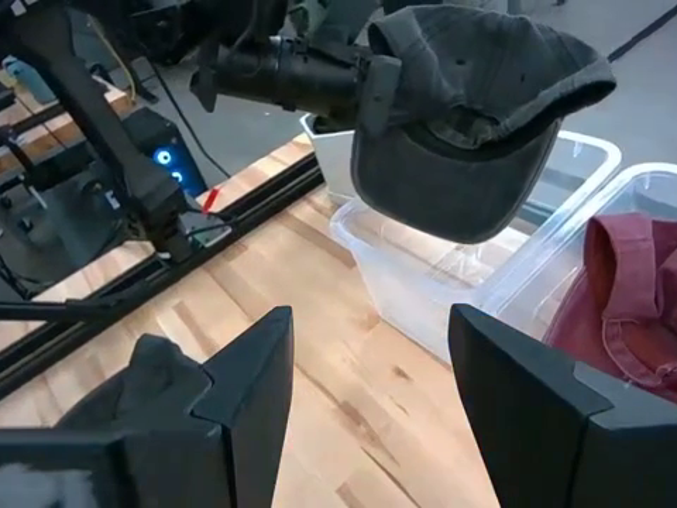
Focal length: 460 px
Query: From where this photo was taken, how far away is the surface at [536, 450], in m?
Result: 0.072m
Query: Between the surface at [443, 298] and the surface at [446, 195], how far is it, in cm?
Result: 9.1cm
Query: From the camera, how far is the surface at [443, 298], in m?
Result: 0.365m
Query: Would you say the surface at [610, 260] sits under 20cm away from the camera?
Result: No
